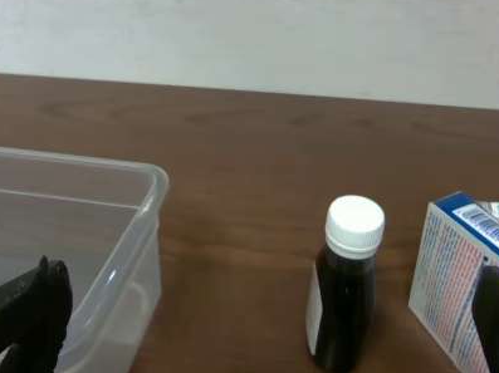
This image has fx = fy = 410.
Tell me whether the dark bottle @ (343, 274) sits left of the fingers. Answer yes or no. No
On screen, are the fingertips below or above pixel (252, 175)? In the 2D image, the fingertips are below pixel (252, 175).
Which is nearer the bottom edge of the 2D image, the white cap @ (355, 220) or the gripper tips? The gripper tips are closer to the bottom edge than the white cap @ (355, 220).
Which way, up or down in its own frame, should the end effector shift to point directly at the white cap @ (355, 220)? In the gripper frame, the vertical direction toward the white cap @ (355, 220) is down.
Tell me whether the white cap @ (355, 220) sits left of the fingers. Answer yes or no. No
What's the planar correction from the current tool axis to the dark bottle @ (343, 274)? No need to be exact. The alignment correction needed for the dark bottle @ (343, 274) in the gripper's own frame is 4cm to the right and 8cm down.
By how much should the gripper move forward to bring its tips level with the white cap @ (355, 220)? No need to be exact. The forward offset of the white cap @ (355, 220) from the gripper's fingertips along the tool axis is 10cm.
